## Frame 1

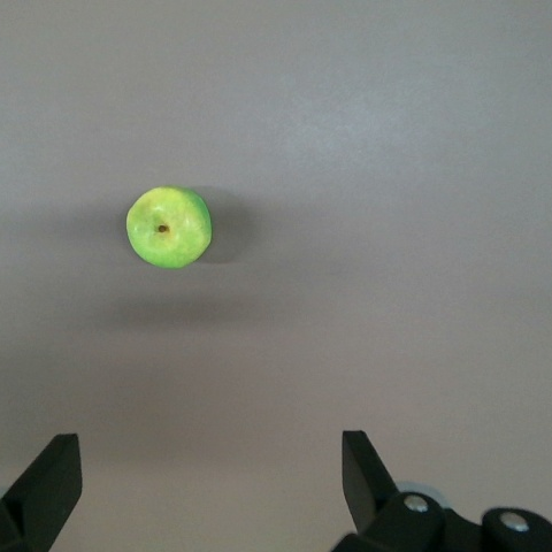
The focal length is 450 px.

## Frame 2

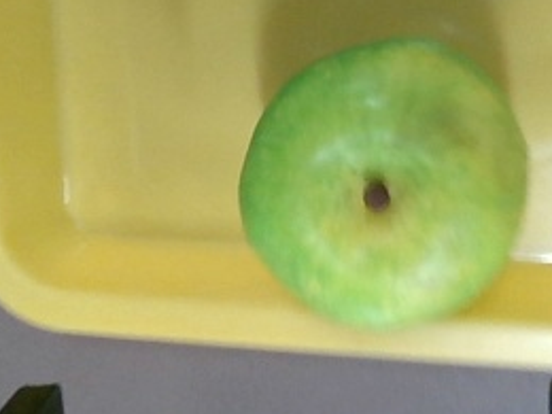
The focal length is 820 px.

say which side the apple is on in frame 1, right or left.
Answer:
left
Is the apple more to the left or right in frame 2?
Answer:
right
